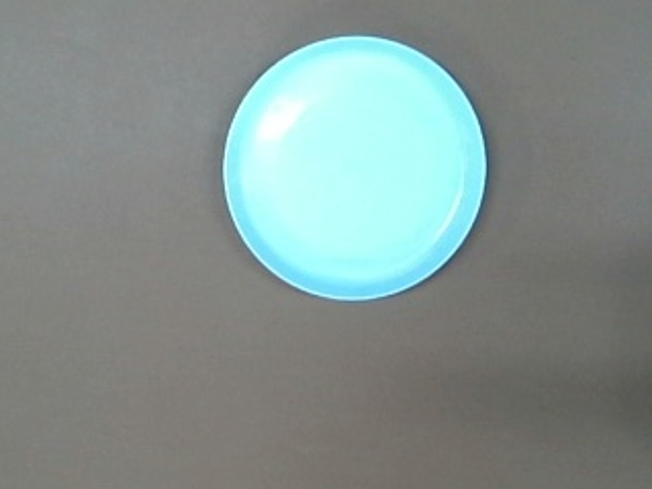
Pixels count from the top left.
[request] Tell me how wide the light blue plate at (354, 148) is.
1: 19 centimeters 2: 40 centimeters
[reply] 1
